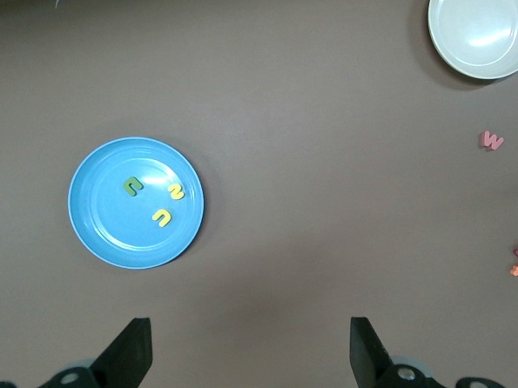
fingertip plane to the blue plate at column 136, row 195 (inches): 14
TCP vertical move in camera frame for the blue plate at column 136, row 195: up
side shift to align with the blue plate at column 136, row 195 (inches; count right as positive): -8
